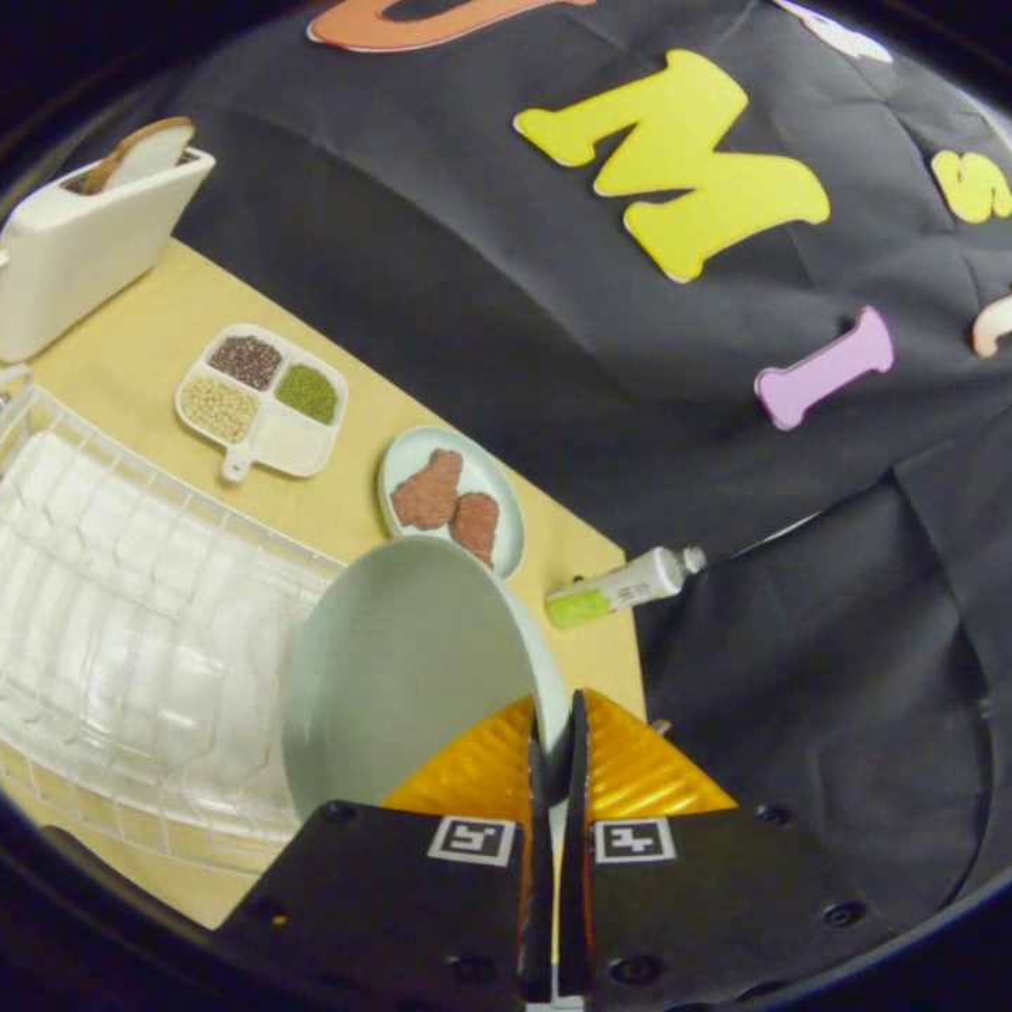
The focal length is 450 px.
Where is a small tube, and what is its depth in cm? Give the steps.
Pixel: (623, 589)
Edges: (547, 611), (706, 558)
Apparent size = √((706 - 547)² + (611 - 558)²) = 168 px
Actual size ≈ 20.4 cm
Distance = focal length × actual size / apparent size = 450 × 20.4 / 168 = 54.6 cm
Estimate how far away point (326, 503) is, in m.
0.387
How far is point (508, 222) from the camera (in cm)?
42.7
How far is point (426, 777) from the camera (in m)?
0.090
